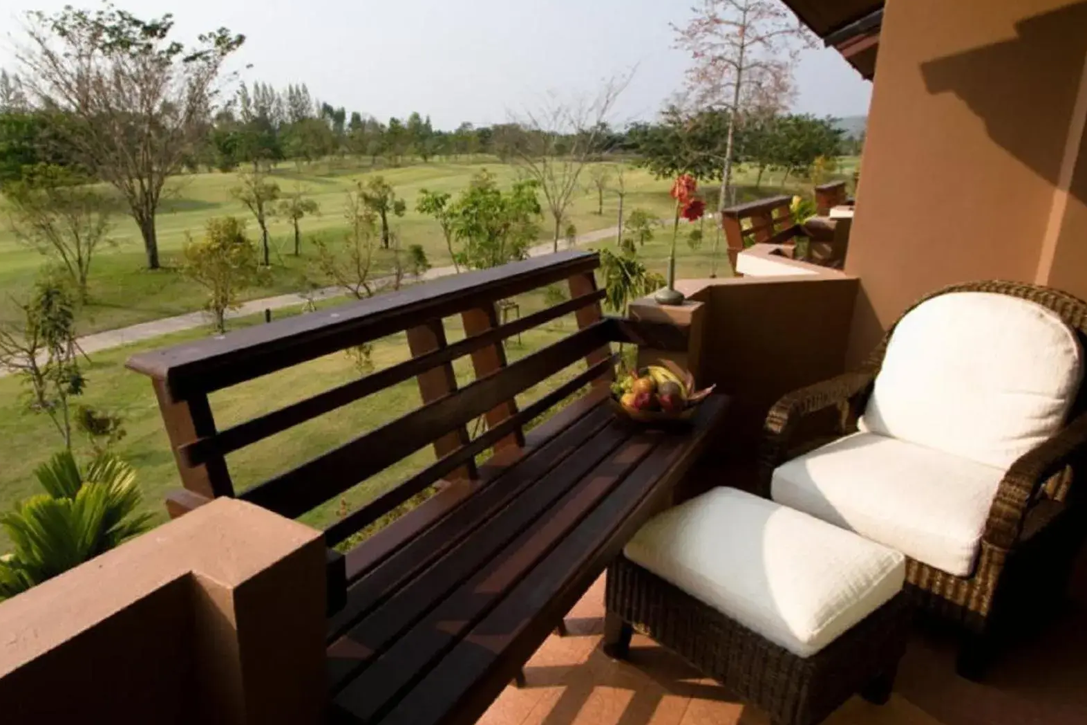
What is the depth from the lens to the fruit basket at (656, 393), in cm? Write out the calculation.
Edge pixels: (611, 389), (714, 389)
Real span parallel to the image plane: about 34.2 cm
Span in the image = 714 - 611 = 103 px
Focal length: about 680 px
Distance from the camera = focal length * real span / span in the image = 680 * 34.2 / 103 = 225.8 cm
